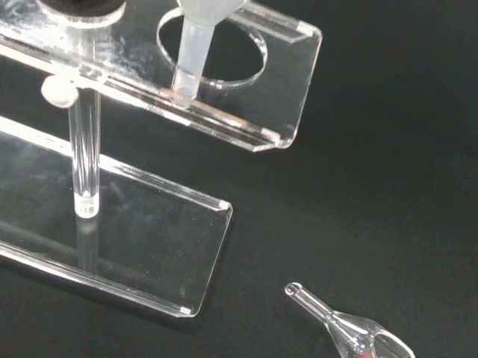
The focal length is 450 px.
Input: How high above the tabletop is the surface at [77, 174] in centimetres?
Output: It's 5.9 centimetres up.
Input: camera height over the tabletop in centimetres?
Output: It's 30.8 centimetres up.
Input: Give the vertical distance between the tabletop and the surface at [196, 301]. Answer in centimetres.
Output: Its height is 0.0 centimetres.
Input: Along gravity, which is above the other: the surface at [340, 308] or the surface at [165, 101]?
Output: The surface at [165, 101] is higher.
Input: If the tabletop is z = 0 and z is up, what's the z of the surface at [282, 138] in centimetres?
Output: It's 18.6 centimetres up.
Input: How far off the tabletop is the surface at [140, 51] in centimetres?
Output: It's 18.5 centimetres up.
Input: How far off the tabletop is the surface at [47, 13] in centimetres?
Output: It's 18.5 centimetres up.
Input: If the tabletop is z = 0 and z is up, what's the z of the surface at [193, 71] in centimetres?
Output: It's 19.0 centimetres up.
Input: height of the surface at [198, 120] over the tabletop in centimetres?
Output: Its height is 18.2 centimetres.
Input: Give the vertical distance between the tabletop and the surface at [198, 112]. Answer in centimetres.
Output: It's 18.4 centimetres up.
